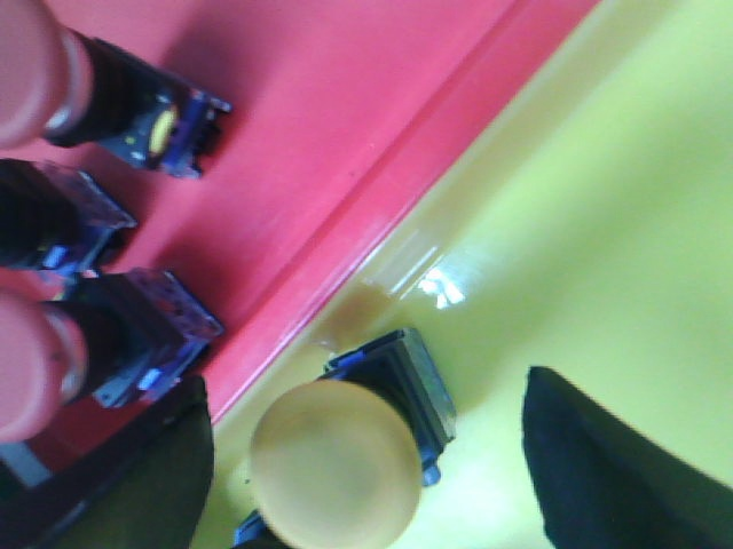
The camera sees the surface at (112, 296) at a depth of 6.8 inches.
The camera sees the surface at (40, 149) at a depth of 8.7 inches.
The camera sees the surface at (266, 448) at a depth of 4.8 inches.
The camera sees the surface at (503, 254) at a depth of 7.2 inches.
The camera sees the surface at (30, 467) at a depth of 7.0 inches.
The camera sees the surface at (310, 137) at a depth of 7.6 inches.
